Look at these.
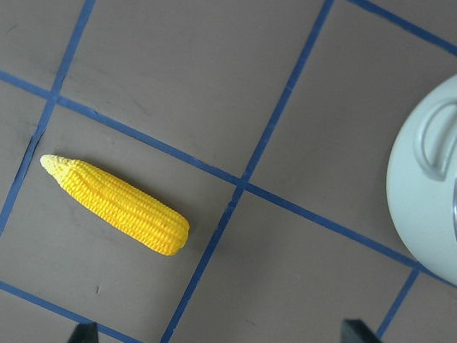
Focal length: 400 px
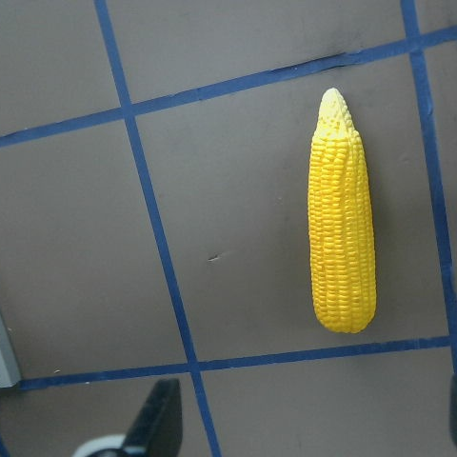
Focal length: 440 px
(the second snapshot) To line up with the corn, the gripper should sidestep right.
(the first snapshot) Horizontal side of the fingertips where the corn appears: left
